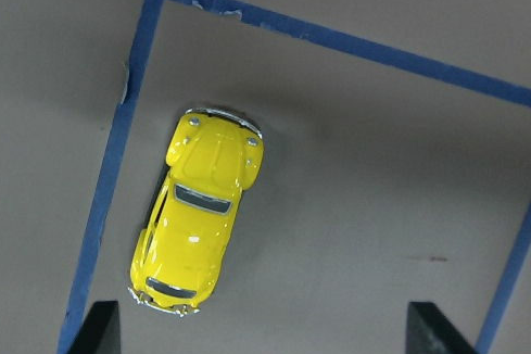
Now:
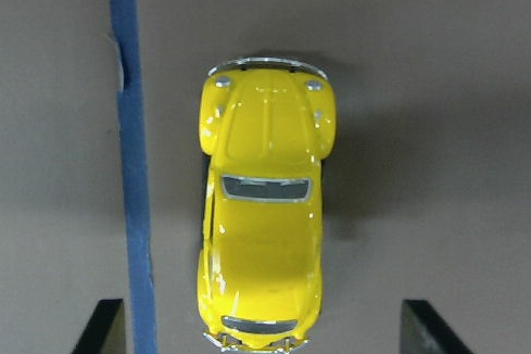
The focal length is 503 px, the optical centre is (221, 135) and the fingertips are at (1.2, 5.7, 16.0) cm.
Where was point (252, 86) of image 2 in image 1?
[213, 130]
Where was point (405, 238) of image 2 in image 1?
[282, 257]
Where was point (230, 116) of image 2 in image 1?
[193, 146]
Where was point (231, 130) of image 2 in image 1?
[191, 155]
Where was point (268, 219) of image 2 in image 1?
[198, 221]
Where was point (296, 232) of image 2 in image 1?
[213, 235]
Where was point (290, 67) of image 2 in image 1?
[240, 124]
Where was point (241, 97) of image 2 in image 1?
[203, 135]
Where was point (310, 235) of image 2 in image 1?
[221, 238]
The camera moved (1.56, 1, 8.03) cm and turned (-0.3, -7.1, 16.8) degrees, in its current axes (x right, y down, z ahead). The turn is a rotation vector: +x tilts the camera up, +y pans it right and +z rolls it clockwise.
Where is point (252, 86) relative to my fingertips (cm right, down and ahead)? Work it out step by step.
Same point in image 1: (213, 130)
Lens distortion: small
With the camera's turn undone = (213, 130) rotated by (0.3, 7.1, -16.8) degrees = (273, 121)
Disparity in y = 121 - 86 = 35 px
Pixels from centre = 121 - 135 = -14 px
Depth = (focal length · move down - pixels from centre · move ahead) / disparity = (503 · 1 - (-14) · 8.03) / 35 = (503 - (-112.42)) / 35 = 615.42 / 35 = 17.6 cm
Right of the camera = (x - centre x) · depth / focal length = (252 - 221) · 17.6 / 503 = 1.1 cm
Down from the camera = (y - centre y) · depth / focal length = (86 - 135) · 17.6 / 503 = -1.7 cm
Offset = (right, down, depth) - fingertips = (1.1, -1.7, 17.6) - (1.2, 5.7, 16.0) = (-0.1, -7.4, 1.6) cm
Between the fingers? no
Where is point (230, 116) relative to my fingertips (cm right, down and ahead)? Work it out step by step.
Same point in image 1: (193, 146)
Lens distortion: small
With the camera's turn undone = (193, 146) rotated by (0.3, 7.1, -16.8) degrees = (259, 142)
Disparity in x = 259 - 230 = 29 px
Pixels from centre = 259 - 221 = 38 px
Depth = (focal length · move right - pixels from centre · move ahead) / disparity = (503 · 1.56 - 38 · 8.03) / 29 = (784.68 - 305.14) / 29 = 479.54 / 29 = 16.5 cm
Right of the camera = (x - centre x) · depth / focal length = (230 - 221) · 16.5 / 503 = 0.3 cm
Down from the camera = (y - centre y) · depth / focal length = (116 - 135) · 16.5 / 503 = -0.6 cm
Offset = (right, down, depth) - fingertips = (0.3, -0.6, 16.5) - (1.2, 5.7, 16.0) = (-0.9, -6.3, 0.5) cm
Between the fingers? no
